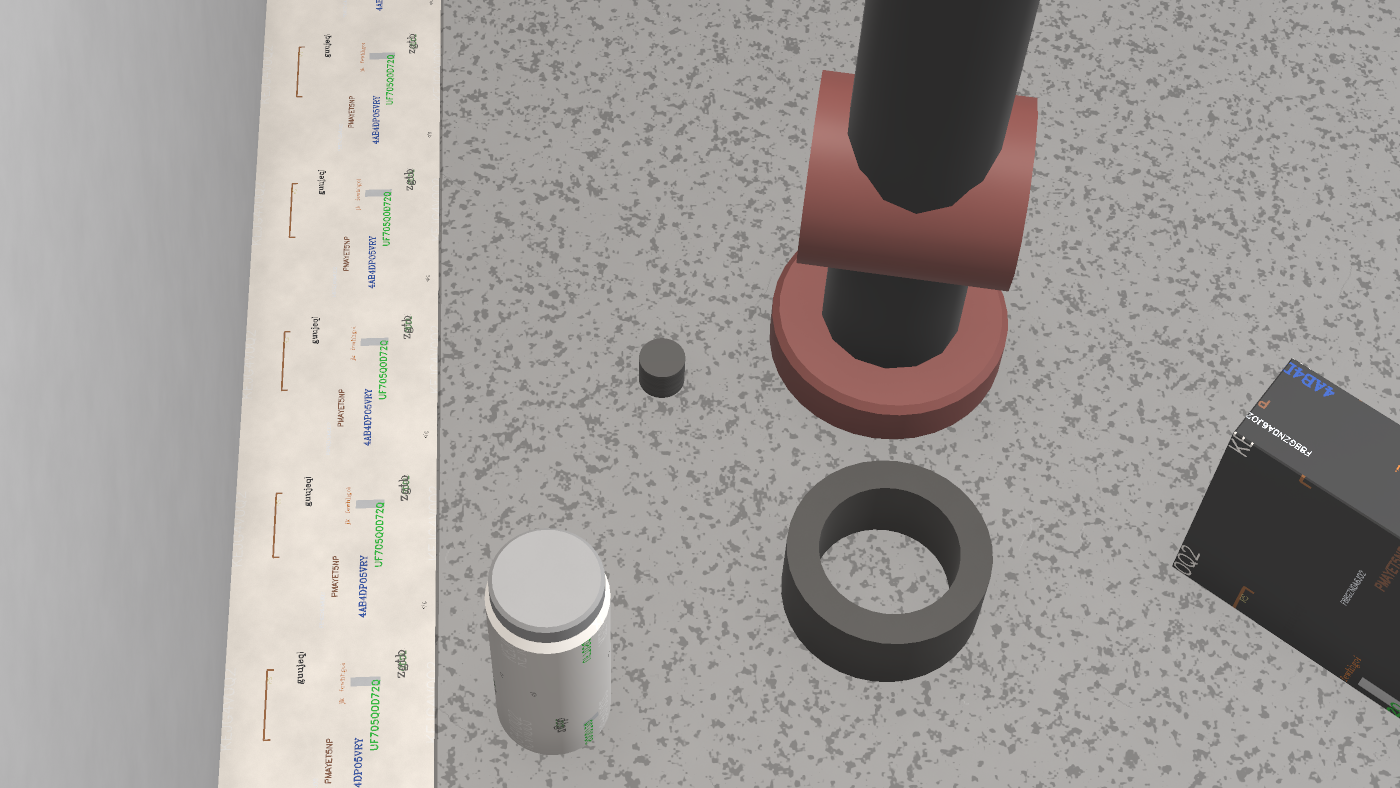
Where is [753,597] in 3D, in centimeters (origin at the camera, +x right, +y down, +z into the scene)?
(2.9, 11.2, 123.5)

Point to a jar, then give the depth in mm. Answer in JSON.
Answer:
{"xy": [550, 640], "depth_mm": 1063}

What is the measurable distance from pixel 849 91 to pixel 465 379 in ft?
0.979

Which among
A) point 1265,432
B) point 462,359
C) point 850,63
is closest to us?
point 1265,432

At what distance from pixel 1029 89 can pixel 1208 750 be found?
45.4 centimetres

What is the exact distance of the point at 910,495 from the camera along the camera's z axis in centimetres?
122.1

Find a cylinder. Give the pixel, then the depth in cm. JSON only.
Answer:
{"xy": [661, 368], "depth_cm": 128.4}

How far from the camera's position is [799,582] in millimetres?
1187

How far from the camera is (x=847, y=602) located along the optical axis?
1.182m

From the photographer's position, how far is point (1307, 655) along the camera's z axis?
4.019ft

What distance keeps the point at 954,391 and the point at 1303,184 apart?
0.969 feet

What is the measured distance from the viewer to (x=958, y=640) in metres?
1.201

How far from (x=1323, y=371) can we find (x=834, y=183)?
36.3 cm

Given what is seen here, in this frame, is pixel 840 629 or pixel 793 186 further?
pixel 793 186

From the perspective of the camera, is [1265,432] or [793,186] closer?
[1265,432]

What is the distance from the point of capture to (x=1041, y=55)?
56.90 inches

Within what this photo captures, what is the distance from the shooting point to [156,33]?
1.948 metres

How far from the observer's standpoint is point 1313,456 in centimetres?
112.1

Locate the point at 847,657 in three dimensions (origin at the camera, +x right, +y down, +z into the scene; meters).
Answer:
(0.079, 0.140, 1.195)
